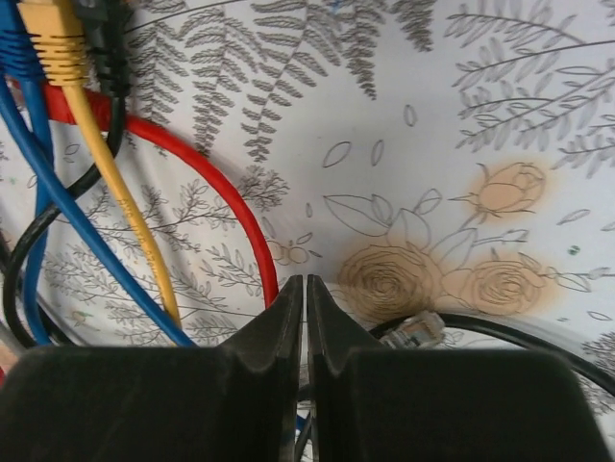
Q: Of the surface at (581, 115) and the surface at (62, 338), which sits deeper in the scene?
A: The surface at (62, 338)
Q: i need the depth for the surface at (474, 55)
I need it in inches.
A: 4.0 inches
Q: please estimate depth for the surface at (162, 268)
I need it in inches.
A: 6.2 inches
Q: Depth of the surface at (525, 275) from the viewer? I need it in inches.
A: 5.2 inches
